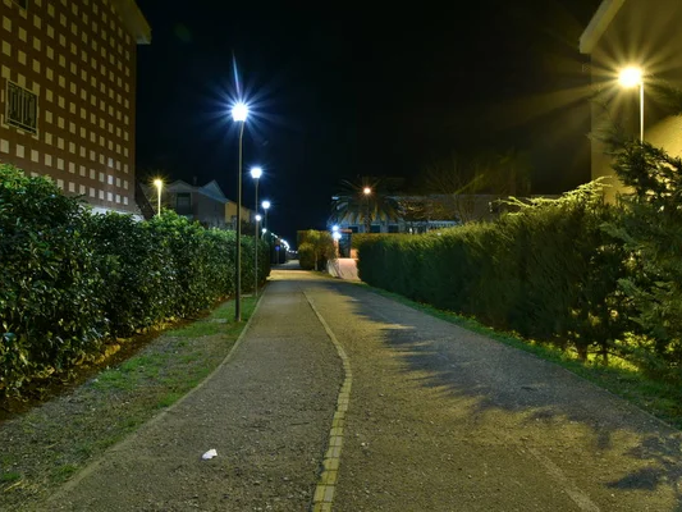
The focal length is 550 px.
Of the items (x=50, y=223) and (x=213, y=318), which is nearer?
(x=50, y=223)

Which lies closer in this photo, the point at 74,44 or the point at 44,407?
the point at 44,407

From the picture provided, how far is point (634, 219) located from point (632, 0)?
2102cm

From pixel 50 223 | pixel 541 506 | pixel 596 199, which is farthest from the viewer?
pixel 596 199

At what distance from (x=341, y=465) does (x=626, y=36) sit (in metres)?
23.3

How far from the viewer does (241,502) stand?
3.77m

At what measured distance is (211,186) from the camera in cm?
6573

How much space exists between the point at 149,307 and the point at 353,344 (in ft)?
13.7

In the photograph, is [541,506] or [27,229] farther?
[27,229]

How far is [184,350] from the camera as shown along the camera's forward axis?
1044 cm

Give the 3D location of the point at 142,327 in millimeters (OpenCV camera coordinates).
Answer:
(-3922, 1407, 11018)

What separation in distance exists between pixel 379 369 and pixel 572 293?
3588 millimetres

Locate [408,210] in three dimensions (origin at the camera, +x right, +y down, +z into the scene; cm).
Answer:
(659, -440, 5324)

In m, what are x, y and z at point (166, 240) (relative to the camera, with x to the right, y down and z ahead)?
(-4.06, -0.37, 12.99)

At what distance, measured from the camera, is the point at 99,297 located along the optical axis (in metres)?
8.19

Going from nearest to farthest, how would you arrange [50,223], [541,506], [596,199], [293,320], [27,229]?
[541,506] < [27,229] < [50,223] < [596,199] < [293,320]

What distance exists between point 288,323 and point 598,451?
10397 mm

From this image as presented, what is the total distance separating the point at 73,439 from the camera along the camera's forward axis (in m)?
5.19

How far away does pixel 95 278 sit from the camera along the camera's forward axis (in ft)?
25.6

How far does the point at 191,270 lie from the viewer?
14.9 m

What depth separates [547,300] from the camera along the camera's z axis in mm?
10057

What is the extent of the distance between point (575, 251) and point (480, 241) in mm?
4742

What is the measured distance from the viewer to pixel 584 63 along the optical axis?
27.3 metres
